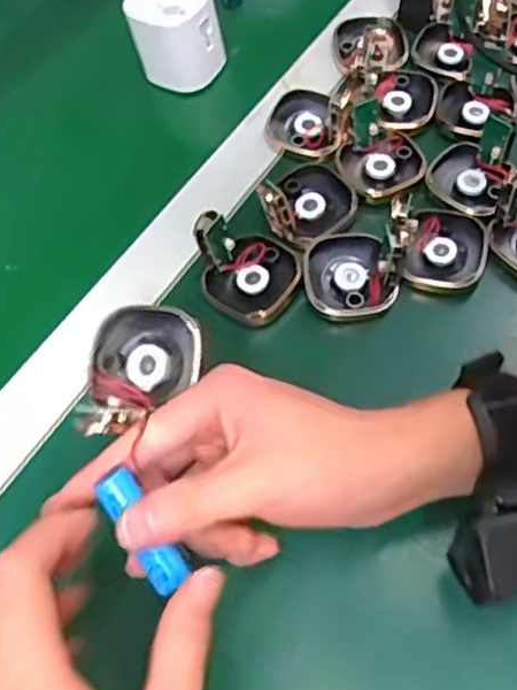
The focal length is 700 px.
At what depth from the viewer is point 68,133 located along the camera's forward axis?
860 millimetres

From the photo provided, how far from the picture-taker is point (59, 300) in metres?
0.993

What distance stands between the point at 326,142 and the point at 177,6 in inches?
5.59

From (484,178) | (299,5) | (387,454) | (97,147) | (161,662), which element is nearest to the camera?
(161,662)

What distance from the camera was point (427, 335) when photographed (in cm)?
41.2

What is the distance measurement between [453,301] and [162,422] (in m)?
0.196

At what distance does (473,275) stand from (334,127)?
5.49 inches

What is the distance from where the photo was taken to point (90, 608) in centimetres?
28.9

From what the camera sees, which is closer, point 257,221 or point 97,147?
point 257,221

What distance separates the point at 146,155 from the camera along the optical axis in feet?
2.897

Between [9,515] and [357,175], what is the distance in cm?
28.1

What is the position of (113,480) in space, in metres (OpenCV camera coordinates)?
(-0.053, 0.049, 0.287)

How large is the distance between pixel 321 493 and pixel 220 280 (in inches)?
7.00

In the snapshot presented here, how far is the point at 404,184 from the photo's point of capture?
0.433 metres

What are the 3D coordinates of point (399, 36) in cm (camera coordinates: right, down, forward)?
(10.6, -23.5, 49.6)

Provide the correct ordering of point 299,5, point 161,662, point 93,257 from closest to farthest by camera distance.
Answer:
point 161,662
point 299,5
point 93,257

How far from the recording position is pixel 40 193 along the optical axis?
91.0cm

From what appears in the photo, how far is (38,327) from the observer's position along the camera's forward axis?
1.014 meters

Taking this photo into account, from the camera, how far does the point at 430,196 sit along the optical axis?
43.9cm

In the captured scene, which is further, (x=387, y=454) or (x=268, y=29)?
(x=268, y=29)

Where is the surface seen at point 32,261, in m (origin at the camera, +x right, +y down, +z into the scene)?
(-0.291, -0.114, 0.955)

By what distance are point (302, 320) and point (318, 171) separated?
99 millimetres

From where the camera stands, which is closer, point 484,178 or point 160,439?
point 160,439
